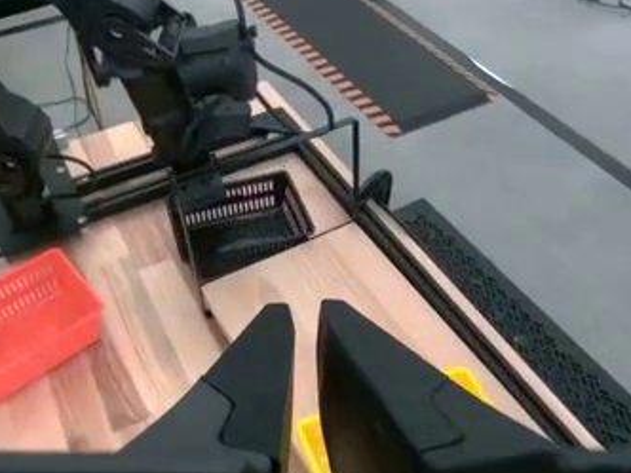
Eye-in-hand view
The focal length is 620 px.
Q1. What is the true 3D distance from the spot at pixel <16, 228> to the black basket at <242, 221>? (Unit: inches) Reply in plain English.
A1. The actual distance between the spot at pixel <16, 228> and the black basket at <242, 221> is close to 11.2 in.

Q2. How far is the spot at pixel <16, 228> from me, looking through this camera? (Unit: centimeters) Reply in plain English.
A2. The estimated depth of the spot at pixel <16, 228> from the camera is 73.3 cm.

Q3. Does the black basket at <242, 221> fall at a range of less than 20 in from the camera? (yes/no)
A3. no

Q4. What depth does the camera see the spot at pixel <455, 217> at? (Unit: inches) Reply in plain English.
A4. Seen from the camera, the spot at pixel <455, 217> lies at a depth of 79.8 in.

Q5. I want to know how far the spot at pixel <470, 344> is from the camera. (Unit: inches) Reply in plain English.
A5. Seen from the camera, the spot at pixel <470, 344> lies at a depth of 25.4 in.

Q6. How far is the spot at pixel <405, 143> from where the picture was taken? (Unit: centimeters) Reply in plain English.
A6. In this image, the depth of the spot at pixel <405, 143> is roughly 228.5 cm.

